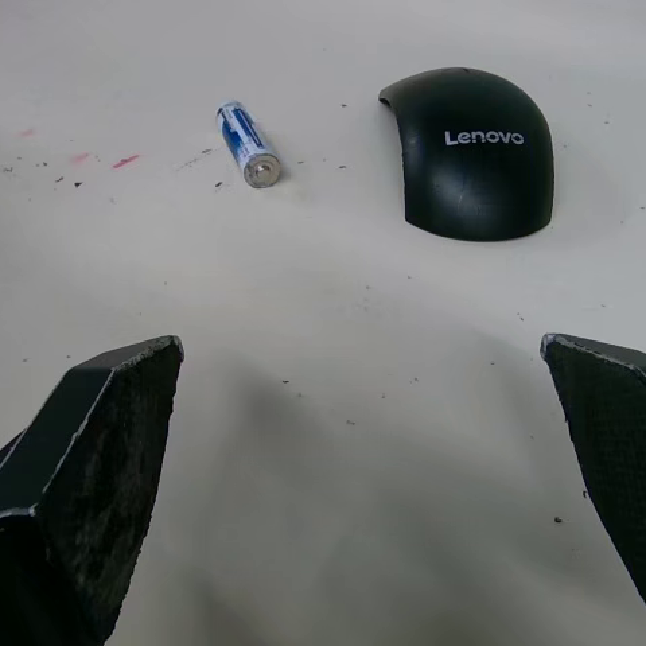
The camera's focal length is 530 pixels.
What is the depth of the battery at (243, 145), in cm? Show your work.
Actual span ≈ 1.2 cm
Edges: (231, 152), (261, 137)
Span in the image = √((261 - 231)² + (152 - 137)²) = 34 px
Distance from the camera = focal length · actual span / span in the image = 530 · 1.2 / 34 = 18.7 cm
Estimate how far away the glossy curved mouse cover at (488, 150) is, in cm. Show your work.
Actual span ≈ 5.1 cm
Edges: (403, 169), (549, 137)
Span in the image = √((549 - 403)² + (169 - 137)²) = 149 px
Distance from the camera = focal length · actual span / span in the image = 530 · 5.1 / 149 = 18.1 cm
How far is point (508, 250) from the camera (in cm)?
16.9
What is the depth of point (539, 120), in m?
0.18
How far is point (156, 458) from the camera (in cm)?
9.0
